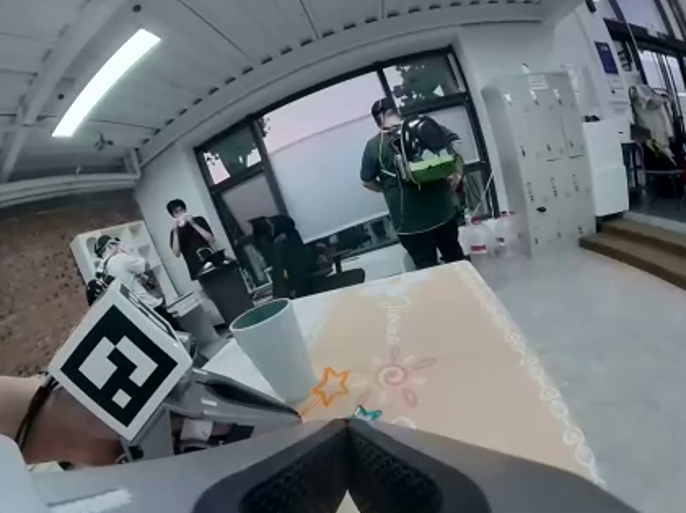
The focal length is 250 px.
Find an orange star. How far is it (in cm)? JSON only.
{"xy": [329, 386], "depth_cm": 31.9}
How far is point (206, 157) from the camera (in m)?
2.800
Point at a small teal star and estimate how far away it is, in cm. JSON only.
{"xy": [362, 411], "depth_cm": 25.9}
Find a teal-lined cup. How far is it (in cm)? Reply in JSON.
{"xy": [271, 341], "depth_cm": 26.3}
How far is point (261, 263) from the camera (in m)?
3.402
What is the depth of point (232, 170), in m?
2.858
